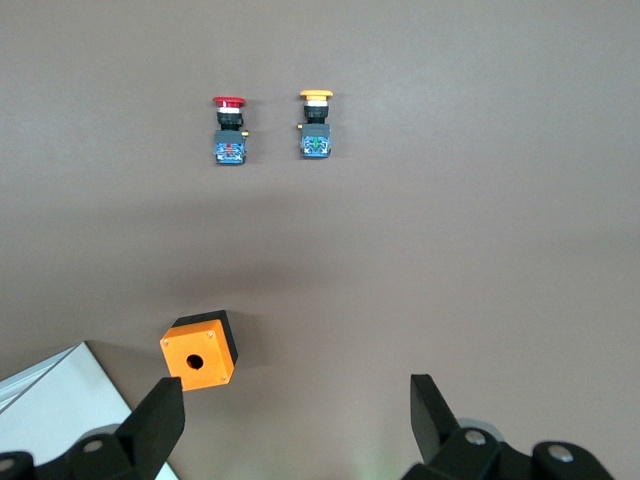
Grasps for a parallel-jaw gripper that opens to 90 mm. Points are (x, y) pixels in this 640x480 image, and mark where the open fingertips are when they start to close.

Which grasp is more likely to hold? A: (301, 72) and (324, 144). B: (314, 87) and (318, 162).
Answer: B

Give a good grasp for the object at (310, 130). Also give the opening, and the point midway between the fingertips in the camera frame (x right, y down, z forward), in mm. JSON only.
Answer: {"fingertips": [[290, 124], [337, 126]], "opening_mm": 57, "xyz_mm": [-10, -142, 473]}

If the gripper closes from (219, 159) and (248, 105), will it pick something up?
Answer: No

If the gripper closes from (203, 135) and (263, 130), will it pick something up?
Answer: Yes

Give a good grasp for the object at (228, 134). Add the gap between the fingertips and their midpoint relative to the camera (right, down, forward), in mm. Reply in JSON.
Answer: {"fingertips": [[210, 130], [257, 131]], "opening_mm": 58, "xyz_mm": [-108, -136, 474]}

